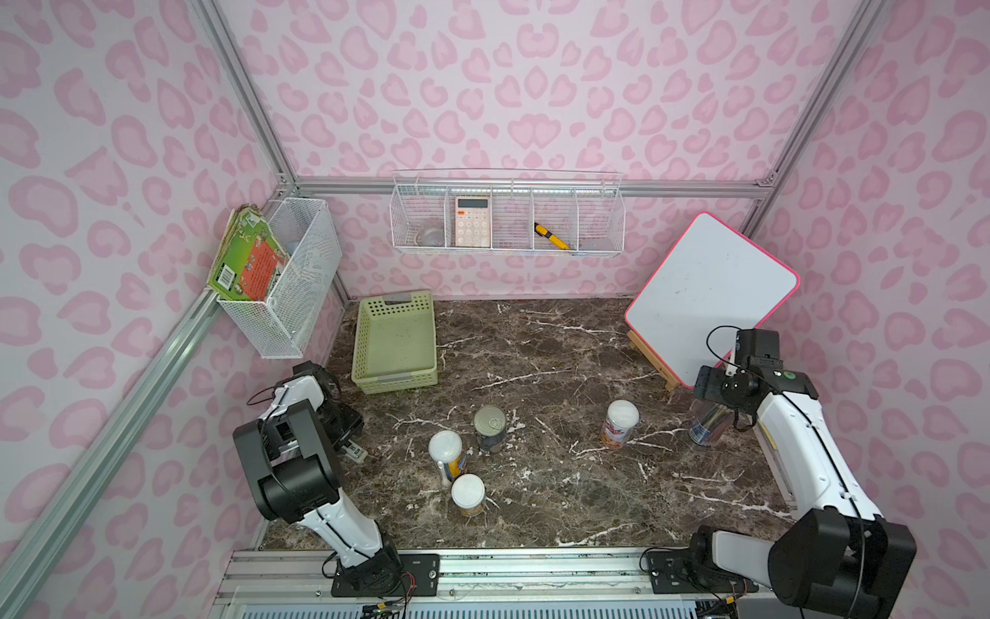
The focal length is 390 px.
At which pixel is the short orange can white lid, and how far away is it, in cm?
(468, 489), 78.7 cm
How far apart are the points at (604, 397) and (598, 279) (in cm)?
40.5
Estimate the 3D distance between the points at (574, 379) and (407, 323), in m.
0.528
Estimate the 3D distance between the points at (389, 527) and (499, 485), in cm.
24.7
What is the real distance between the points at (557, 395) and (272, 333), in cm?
66.4
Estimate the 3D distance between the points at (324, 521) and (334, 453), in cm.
8.9
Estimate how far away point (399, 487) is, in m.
0.863
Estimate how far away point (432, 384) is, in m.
1.016
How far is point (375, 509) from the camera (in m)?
0.836
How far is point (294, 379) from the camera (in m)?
0.677
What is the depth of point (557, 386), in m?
1.029
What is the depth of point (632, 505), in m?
0.834
